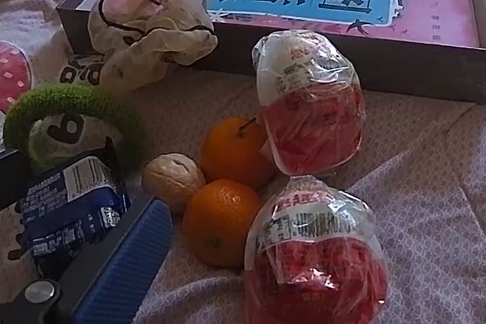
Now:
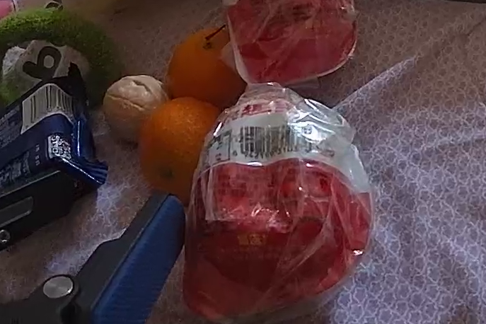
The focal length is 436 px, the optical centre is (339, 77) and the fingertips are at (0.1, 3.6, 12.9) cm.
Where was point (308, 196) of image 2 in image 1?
[353, 264]
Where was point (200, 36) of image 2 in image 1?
[231, 125]
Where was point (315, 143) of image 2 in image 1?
[352, 225]
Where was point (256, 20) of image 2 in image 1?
[291, 122]
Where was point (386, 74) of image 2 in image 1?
[387, 165]
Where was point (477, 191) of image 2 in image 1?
[457, 255]
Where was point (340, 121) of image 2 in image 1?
[364, 207]
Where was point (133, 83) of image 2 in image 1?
[173, 163]
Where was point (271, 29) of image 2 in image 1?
[303, 130]
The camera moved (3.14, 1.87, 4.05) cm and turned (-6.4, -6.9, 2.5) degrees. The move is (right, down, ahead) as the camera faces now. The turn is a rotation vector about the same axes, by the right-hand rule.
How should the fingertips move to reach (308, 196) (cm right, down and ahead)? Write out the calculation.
In image 1: (353, 264)
Lens distortion: large, but it mostly cancels out here
Without the rotation = (353, 264) rotated by (6.4, 6.9, -2.5) degrees = (411, 209)
Shift in x = 411 - 308 = 103 px
Pixels from centre = 411 - 339 = 72 px
Depth = (focal length × move right - pixels from centre × move ahead) / shift = (436 × 3.14 - 72 × 4.05) / 103 = (1369.04 - 291.6) / 103 = 1077.44 / 103 = 10.5 cm
Right of the camera = (x - centre x) × depth / focal length = (308 - 339) × 10.5 / 436 = -0.7 cm
Down from the camera = (y - centre y) × depth / focal length = (196 - 77) × 10.5 / 436 = 2.9 cm
Offset = (right, down, depth) - fingertips = (-0.7, 2.9, 10.5) - (0.1, 3.6, 12.9) = (-0.8, -0.7, -2.4) cm
Would closing now pinch that exact spot? maybe
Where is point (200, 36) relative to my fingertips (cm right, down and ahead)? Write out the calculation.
In image 1: (231, 125)
Lens distortion: small
Without the rotation = (231, 125) rotated by (6.4, 6.9, -2.5) degrees = (287, 79)
Shift in x = 287 - 200 = 87 px
Pixels from centre = 287 - 339 = -52 px
Depth = (focal length × move right - pixels from centre × move ahead) / shift = (436 × 3.14 - (-52) × 4.05) / 87 = (1369.04 - (-210.6)) / 87 = 1579.64 / 87 = 18.2 cm
Right of the camera ≈ -6.0 cm
Down from the camera ≈ -1.8 cm
Offset = (right, down, depth) - fingertips = (-6.0, -1.8, 18.2) - (0.1, 3.6, 12.9) = (-6.1, -5.4, 5.3) cm
Would closing now pinch that exact spot? no
